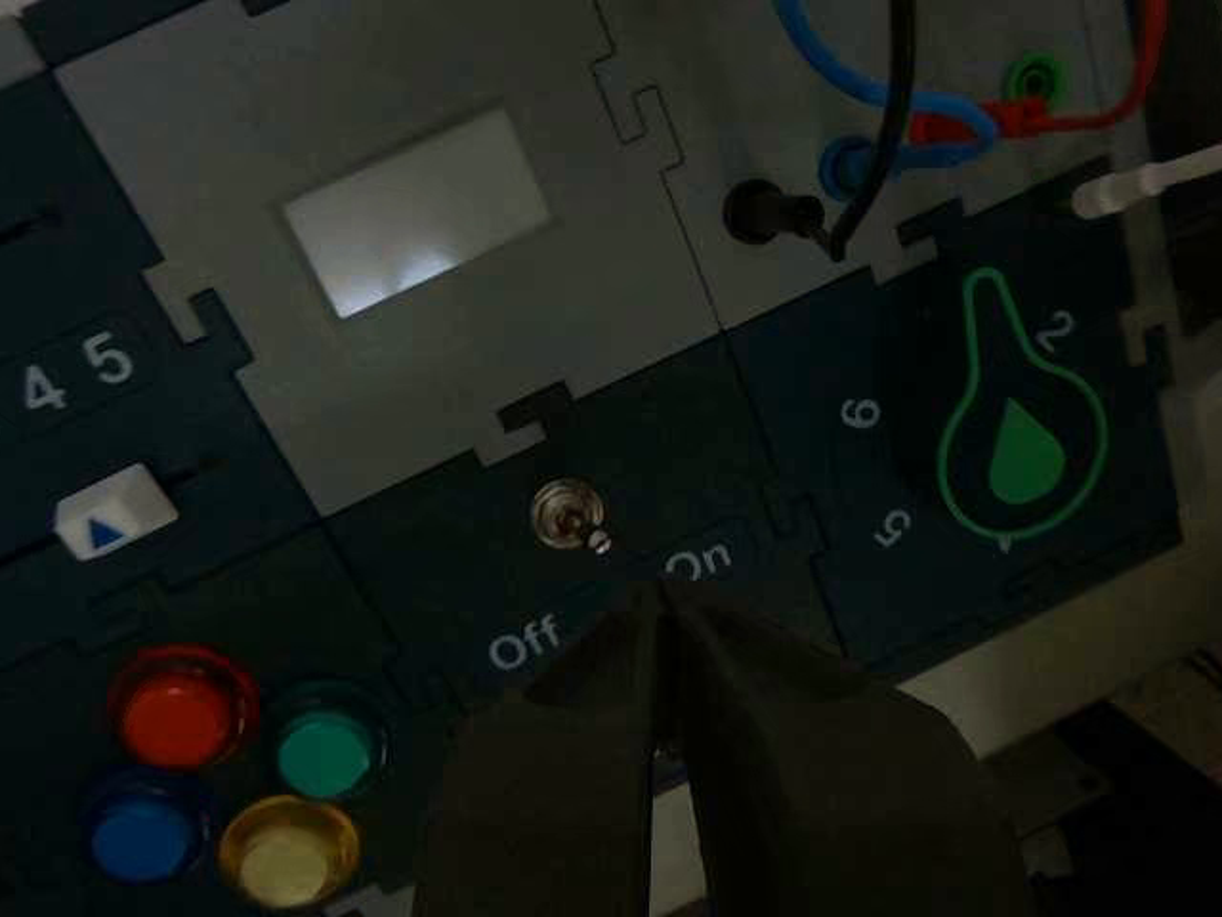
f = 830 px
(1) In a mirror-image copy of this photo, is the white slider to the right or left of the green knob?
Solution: right
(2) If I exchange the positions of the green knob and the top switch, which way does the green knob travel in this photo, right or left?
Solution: left
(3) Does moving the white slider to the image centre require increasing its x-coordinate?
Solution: yes
